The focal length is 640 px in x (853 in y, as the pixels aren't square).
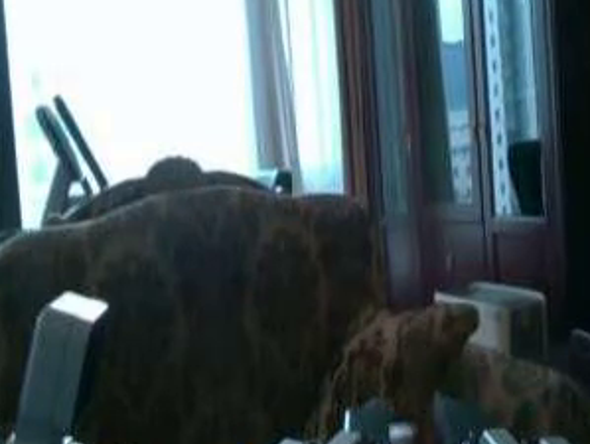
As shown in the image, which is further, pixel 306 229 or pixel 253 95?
pixel 253 95

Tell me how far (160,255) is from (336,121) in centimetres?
237.4

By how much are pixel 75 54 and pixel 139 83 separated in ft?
1.09

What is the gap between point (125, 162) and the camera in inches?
141.52

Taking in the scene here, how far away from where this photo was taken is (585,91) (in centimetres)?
237.8

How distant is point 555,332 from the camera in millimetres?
2416

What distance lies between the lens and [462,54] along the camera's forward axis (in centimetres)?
285.0

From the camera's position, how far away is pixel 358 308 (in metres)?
1.70

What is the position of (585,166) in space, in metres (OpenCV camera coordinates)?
(1.133, -0.163, 2.388)

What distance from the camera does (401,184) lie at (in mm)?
3478

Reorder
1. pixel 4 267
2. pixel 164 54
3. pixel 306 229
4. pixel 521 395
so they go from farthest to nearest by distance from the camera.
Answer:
pixel 164 54
pixel 306 229
pixel 4 267
pixel 521 395

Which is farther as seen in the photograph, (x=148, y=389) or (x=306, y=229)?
(x=306, y=229)

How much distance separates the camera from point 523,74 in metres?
2.50

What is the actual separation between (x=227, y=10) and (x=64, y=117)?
5.049 feet

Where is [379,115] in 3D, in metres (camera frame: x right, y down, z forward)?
(0.493, -0.459, 3.636)

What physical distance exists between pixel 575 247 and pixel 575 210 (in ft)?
0.36

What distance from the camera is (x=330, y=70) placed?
12.493 feet

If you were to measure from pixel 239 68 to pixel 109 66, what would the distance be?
69.9cm

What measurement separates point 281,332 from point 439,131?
171.9cm

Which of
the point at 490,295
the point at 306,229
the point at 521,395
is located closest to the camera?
the point at 521,395

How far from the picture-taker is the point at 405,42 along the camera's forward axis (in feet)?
10.82

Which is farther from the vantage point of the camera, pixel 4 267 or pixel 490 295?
pixel 490 295

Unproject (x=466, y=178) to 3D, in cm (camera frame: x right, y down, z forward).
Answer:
(79.7, -15.2, 289.6)
